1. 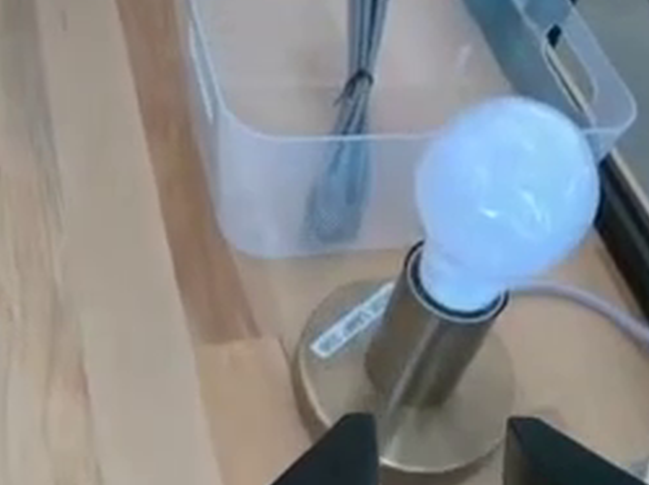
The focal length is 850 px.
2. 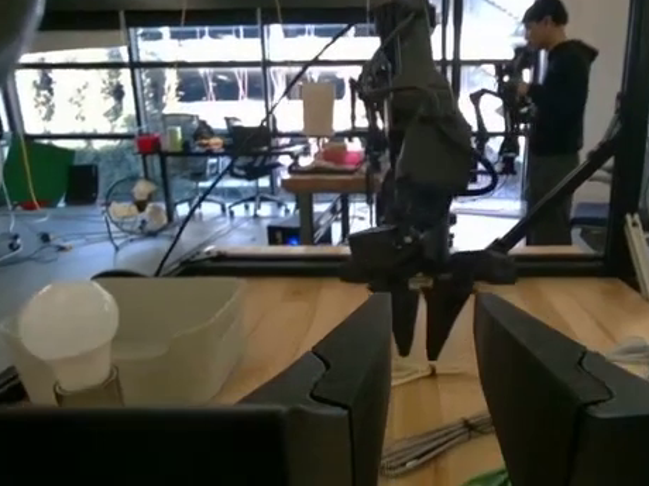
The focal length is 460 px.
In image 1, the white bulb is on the right.
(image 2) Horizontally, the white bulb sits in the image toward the left.
